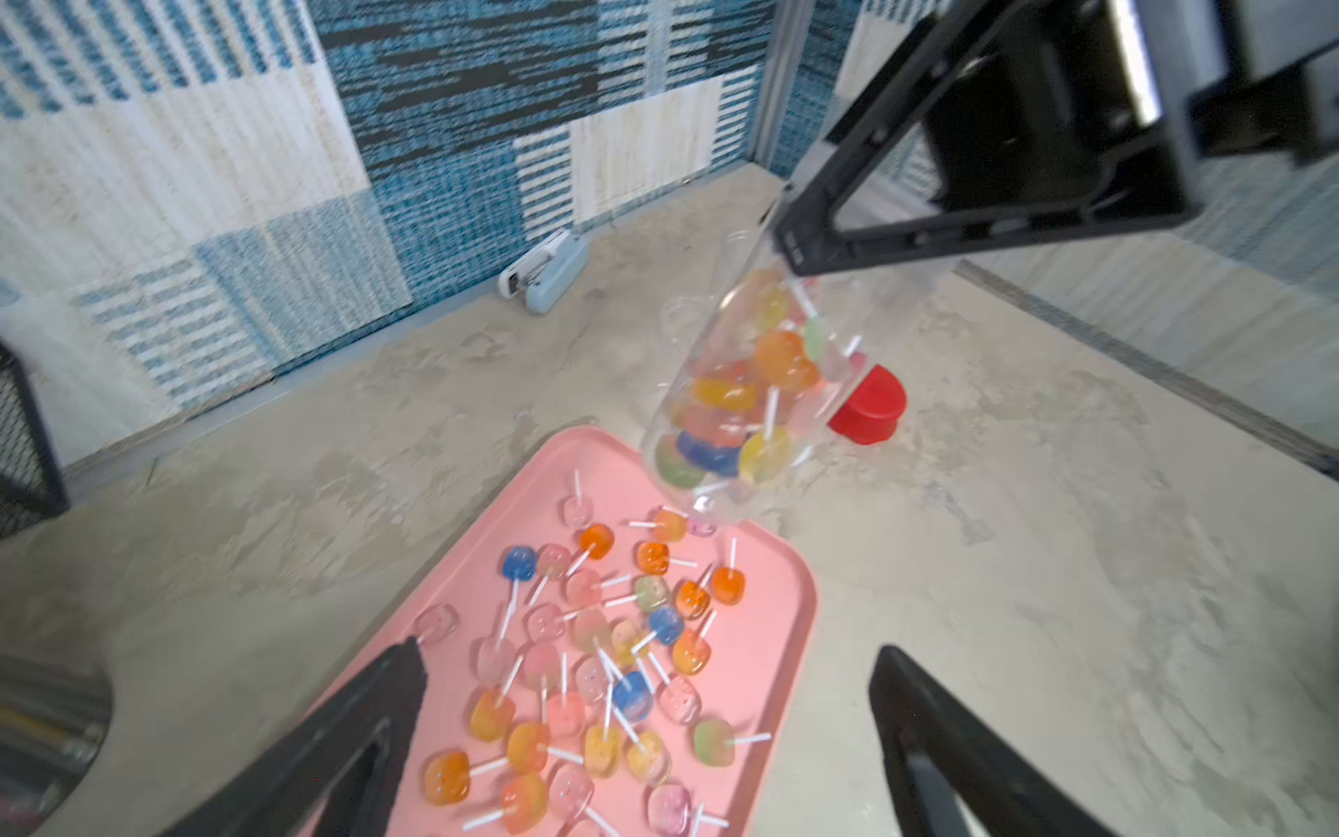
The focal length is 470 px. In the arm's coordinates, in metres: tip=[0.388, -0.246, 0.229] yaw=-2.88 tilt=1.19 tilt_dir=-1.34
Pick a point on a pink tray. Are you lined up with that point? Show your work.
Pink tray: at (768, 653)
Where the gripper would land if it went straight down: (622, 777)
Offset right in the picture ≈ 0.089 m
Offset up in the picture ≈ 0.058 m
Picture right, in the arm's axes = (cos(yaw), sin(yaw)) = (cos(-2.88), sin(-2.88)) = (-0.966, -0.259)
Picture up, in the arm's axes = (-sin(yaw), cos(yaw)) = (0.259, -0.966)
Move = offset right * picture right + offset up * picture up = 0.089 * (-0.966, -0.259) + 0.058 * (0.259, -0.966) = (-0.071, -0.079) m
Target = tip + move = (0.388, -0.246) + (-0.071, -0.079) = (0.317, -0.325) m
Distance to move = sqrt((-0.071)^2 + (-0.079)^2) = 0.106 m
Lined up (within 0.02 m)? 0.106 >= 0.02, so no
